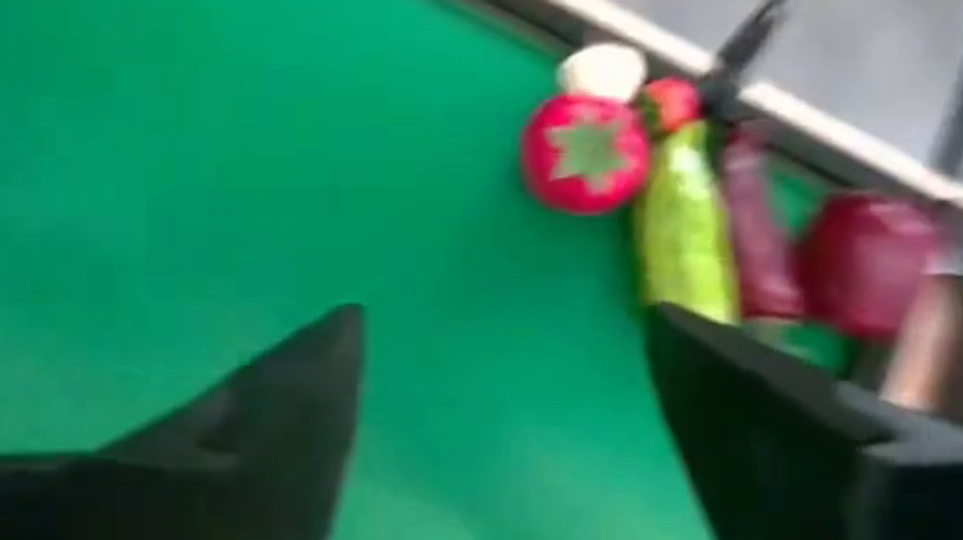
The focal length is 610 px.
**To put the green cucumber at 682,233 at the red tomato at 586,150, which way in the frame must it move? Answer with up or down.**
Up.

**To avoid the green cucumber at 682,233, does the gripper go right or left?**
Left.

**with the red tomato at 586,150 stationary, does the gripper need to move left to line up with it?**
No.

